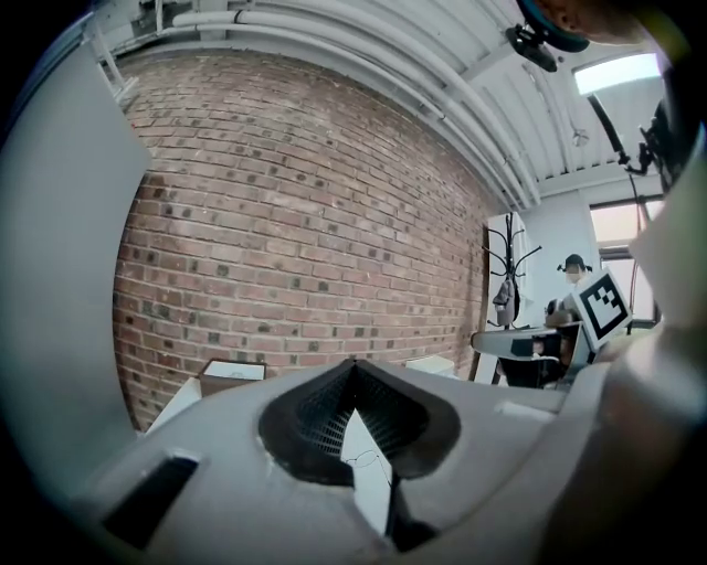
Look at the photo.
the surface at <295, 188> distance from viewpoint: 583 mm
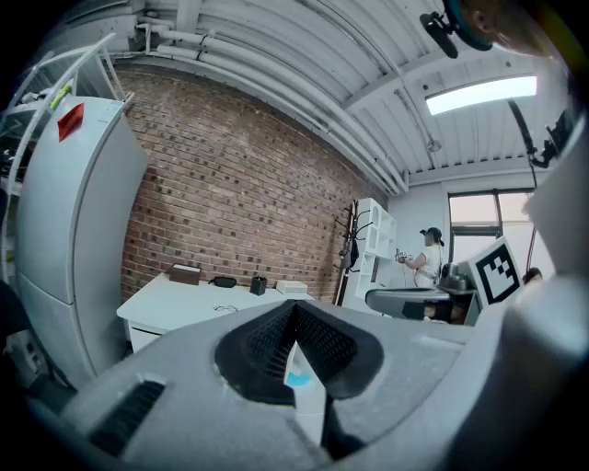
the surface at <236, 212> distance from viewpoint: 1052 mm
